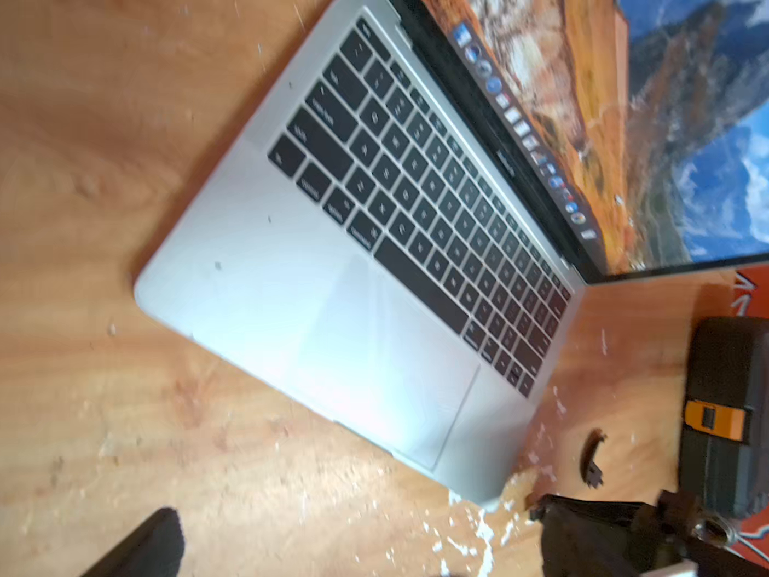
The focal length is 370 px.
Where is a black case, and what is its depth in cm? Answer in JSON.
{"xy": [739, 348], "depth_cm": 46.6}
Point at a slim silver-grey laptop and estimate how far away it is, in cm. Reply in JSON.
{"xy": [454, 170], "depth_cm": 25.6}
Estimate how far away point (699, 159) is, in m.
0.222
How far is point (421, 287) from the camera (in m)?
0.250
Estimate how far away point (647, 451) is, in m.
0.465
